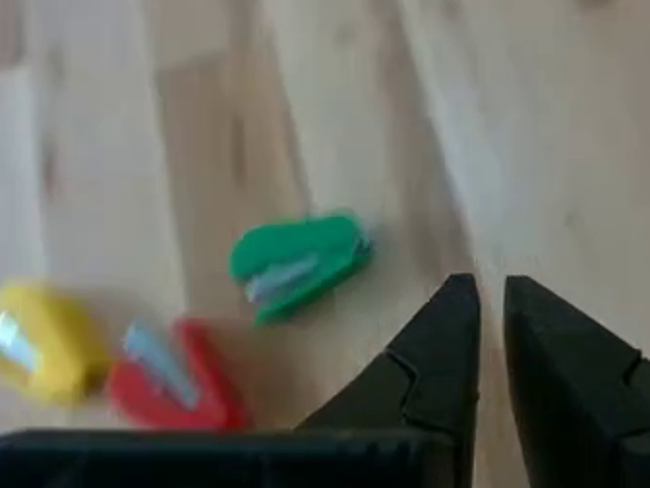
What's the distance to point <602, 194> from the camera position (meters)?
approximately 0.176 m

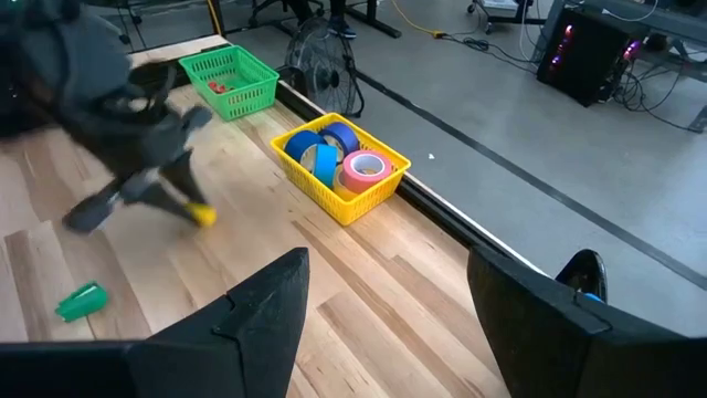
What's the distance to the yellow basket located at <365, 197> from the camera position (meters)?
approximately 0.411 m

